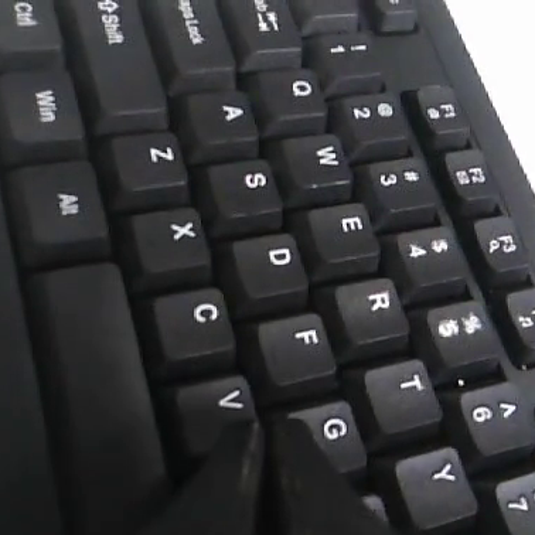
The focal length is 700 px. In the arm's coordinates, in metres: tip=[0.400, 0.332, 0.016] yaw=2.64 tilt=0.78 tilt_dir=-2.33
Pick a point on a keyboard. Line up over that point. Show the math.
Keyboard: at (200, 218)
Going straight down, the gripper lands at: (255, 511)
Gap right in the image ≈ -0.013 m
Gap up in the image ≈ 0.060 m
Image right, in the arm's axes = (cos(yaw), sin(yaw)) = (cos(2.64), sin(2.64)) = (-0.877, 0.481)
Image up, in the arm's axes = (-sin(yaw), cos(yaw)) = (-0.481, -0.877)
Move = gap right * image right + gap up * image up = -0.013 * (-0.877, 0.481) + 0.060 * (-0.481, -0.877) = (-0.017, -0.059) m
Goal = tip + move = (0.400, 0.332) + (-0.017, -0.059) = (0.383, 0.273) m
Distance to move = sqrt((-0.017)^2 + (-0.059)^2) = 0.061 m
Lined up before the move (within 0.02 m)? 0.061 >= 0.02, so no
